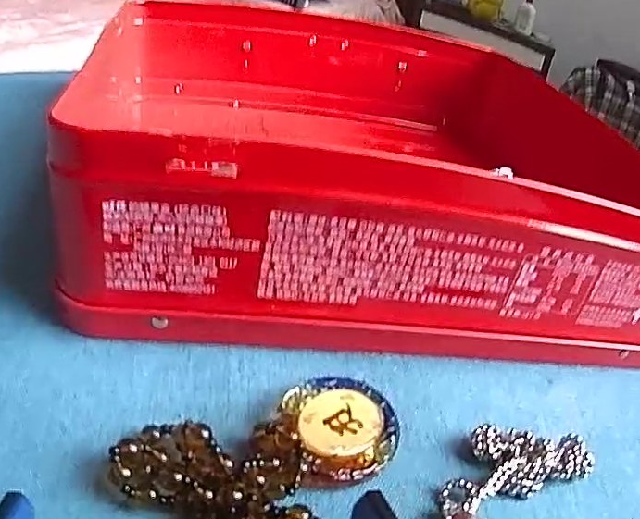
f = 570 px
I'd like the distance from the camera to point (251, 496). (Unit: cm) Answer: The camera is 11.8 cm from point (251, 496).
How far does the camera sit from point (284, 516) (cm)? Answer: Its depth is about 11.7 cm.
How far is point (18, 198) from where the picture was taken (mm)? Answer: Approximately 223 mm.
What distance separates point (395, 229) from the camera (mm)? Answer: Looks like 159 mm.
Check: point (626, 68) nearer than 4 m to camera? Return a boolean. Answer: true
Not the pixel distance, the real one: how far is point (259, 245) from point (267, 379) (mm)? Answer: Looks like 41 mm.
